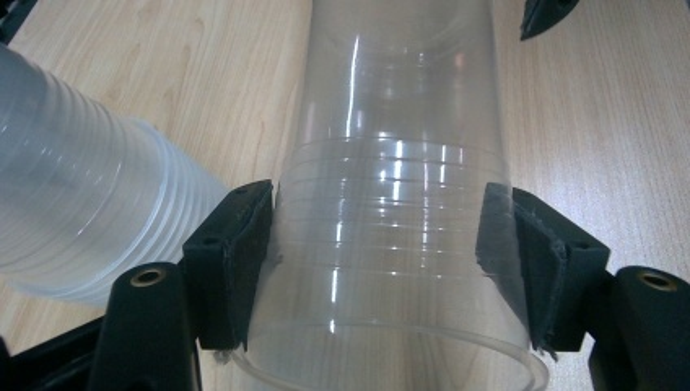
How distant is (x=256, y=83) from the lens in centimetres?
26.4

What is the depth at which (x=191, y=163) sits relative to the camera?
0.147 metres

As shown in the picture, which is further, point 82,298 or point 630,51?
point 630,51

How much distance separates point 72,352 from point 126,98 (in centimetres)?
29.5

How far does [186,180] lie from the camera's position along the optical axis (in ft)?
0.444

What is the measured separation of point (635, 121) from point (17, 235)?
0.854 feet

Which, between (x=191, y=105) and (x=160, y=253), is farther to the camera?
(x=191, y=105)

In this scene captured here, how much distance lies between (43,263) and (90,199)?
0.079 ft

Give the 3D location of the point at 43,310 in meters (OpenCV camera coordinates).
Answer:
(-0.196, 0.074, 0.227)

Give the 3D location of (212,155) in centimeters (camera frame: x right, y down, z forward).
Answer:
(-9.2, -2.8, 24.5)

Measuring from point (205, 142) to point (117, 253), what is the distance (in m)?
0.150

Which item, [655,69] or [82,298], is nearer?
[82,298]

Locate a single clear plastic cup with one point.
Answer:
[391, 188]

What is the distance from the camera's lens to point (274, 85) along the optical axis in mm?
258

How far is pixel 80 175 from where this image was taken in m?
0.100

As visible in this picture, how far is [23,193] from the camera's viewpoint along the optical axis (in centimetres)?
9.2

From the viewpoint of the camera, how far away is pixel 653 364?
49 mm

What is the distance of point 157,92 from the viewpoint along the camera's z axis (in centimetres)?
29.0
